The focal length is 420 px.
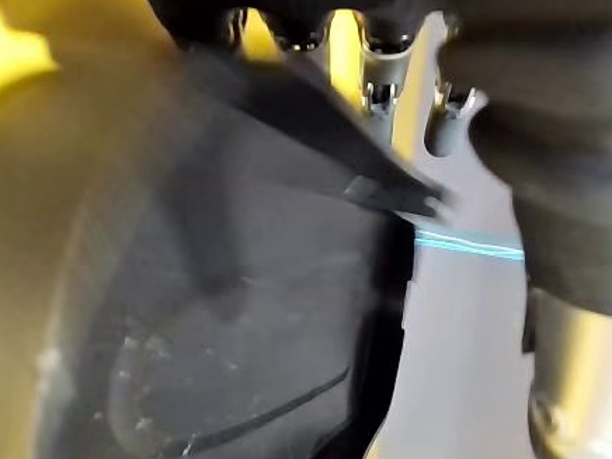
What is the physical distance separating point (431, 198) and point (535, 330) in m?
0.17

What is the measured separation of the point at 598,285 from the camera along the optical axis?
0.06 metres

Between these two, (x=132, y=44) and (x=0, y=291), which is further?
(x=132, y=44)

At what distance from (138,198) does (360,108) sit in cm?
7.2

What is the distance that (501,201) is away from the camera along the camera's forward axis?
0.60 metres

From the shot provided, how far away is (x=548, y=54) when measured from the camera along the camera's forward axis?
5.1cm

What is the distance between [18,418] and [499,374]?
70.6 centimetres

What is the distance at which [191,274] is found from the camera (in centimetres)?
13.9

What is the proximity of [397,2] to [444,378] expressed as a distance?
0.70 m

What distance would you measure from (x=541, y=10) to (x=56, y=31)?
0.09 meters

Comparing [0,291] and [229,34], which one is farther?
[229,34]

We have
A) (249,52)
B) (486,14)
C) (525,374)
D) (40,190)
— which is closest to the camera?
(486,14)

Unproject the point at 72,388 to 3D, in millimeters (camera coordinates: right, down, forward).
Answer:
(-47, 32, 91)

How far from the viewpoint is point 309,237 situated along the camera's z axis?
18.7 centimetres

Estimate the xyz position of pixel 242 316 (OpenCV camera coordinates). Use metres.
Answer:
(-0.026, 0.036, 0.177)

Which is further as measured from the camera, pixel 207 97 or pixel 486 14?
pixel 207 97

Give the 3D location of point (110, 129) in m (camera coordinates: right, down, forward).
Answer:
(-0.041, -0.021, 0.098)

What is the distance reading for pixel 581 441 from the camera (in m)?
0.08

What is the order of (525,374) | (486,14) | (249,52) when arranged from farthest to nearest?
(525,374) > (249,52) > (486,14)

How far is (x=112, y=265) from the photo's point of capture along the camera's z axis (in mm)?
102

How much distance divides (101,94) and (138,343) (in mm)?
57

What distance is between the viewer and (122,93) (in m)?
0.10

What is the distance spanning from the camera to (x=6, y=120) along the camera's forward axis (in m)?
0.09
